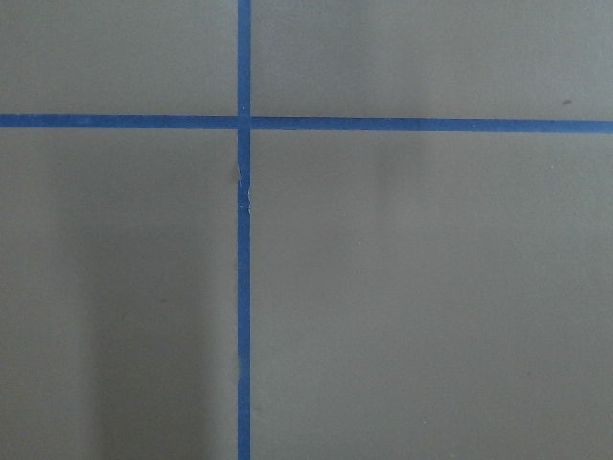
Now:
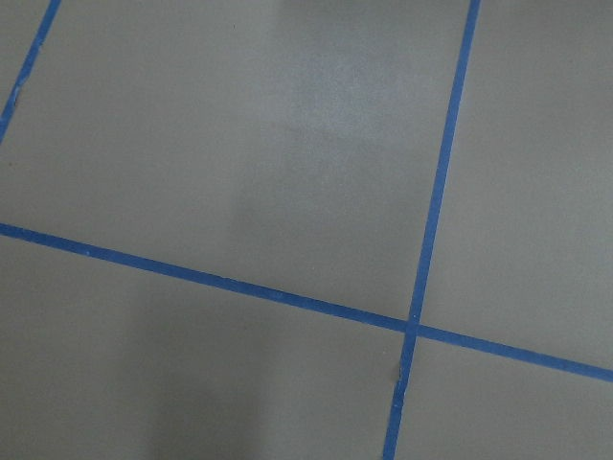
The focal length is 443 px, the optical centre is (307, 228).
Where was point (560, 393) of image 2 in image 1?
[416, 155]
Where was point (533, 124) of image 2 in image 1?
out of view
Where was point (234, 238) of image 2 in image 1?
[19, 67]
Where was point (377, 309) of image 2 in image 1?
[201, 110]
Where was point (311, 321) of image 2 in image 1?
[131, 140]
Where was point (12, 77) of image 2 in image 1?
out of view
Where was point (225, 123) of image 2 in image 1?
out of view
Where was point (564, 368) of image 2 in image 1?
[417, 128]
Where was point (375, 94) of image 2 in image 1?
out of view
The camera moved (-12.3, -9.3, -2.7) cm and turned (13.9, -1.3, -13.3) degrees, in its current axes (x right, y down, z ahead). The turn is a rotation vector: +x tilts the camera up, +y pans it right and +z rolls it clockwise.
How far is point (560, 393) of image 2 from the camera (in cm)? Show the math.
Match in image 1: (416, 155)
Lens distortion: small
Corrected for the turn = (416, 155) rotated by (-13.9, 1.3, 13.3) degrees = (428, 290)
Shift in x = 428 - 560 = -132 px
Pixels from centre = 428 - 307 = 121 px
Depth = (focal length * move right - pixels from centre * move ahead) / shift = (443 * (-12.3) - 121 * (-2.7)) / (-132) = (-5448.9 - (-326.7)) / (-132) = -5122.2 / (-132) = 38.8 cm
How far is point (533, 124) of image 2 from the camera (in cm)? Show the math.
Match in image 1: out of view, so can't triangulate
Depth by eye ~ 42.7 cm
